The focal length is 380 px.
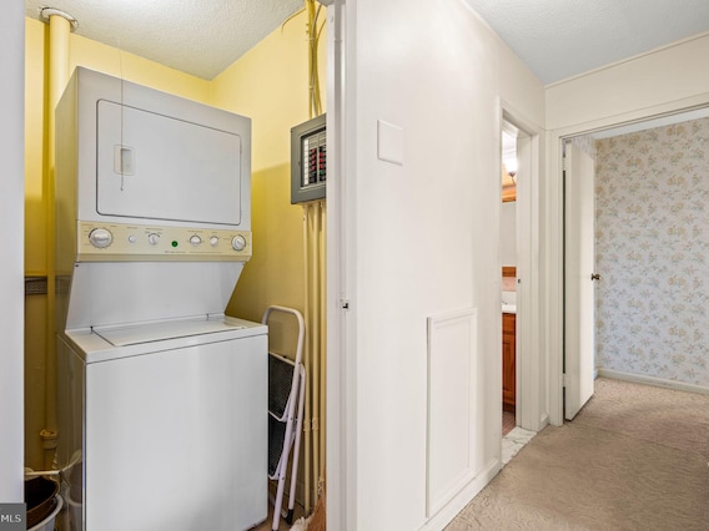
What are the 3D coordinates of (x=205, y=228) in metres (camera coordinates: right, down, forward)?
(-0.70, -0.17, 1.73)

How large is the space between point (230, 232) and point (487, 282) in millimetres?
1374

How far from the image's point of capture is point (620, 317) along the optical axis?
3911 millimetres

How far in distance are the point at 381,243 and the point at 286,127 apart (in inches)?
43.0

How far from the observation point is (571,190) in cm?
287

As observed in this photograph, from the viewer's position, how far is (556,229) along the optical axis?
2.79m

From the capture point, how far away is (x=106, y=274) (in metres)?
1.50

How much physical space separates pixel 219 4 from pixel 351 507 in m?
2.37

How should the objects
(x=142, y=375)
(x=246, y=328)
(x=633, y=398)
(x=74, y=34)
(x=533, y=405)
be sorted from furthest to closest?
(x=633, y=398) > (x=533, y=405) > (x=74, y=34) > (x=246, y=328) > (x=142, y=375)

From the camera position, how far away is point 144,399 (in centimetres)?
136

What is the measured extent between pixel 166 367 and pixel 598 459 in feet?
8.18

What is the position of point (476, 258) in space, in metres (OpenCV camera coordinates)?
(0.63, -0.04, 1.97)

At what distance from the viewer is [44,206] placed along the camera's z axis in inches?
81.0

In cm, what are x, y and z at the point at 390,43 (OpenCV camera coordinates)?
(13, -84, 142)

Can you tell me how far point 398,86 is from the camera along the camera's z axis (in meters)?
1.46

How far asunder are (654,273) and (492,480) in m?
2.91

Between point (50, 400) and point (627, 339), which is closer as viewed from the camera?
point (50, 400)

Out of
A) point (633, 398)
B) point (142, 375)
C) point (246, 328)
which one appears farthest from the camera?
point (633, 398)

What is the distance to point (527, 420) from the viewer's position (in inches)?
107

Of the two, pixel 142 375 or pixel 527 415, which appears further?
pixel 527 415

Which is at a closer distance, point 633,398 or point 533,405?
point 533,405

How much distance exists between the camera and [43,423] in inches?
76.6

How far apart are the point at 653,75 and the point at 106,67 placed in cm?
341
